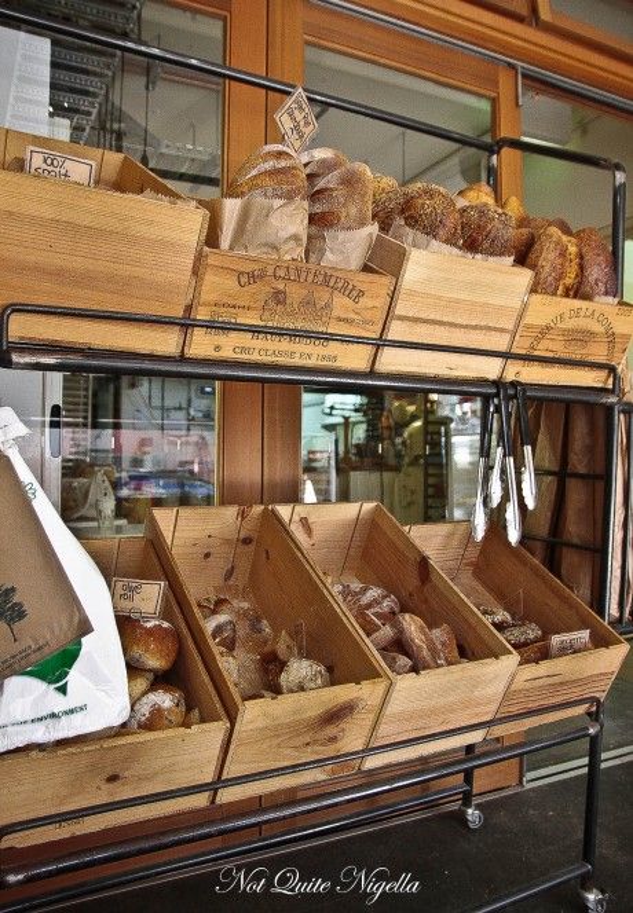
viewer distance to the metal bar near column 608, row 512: 1.79 m
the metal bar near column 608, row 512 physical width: 0.02 m
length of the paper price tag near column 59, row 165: 0.11 m
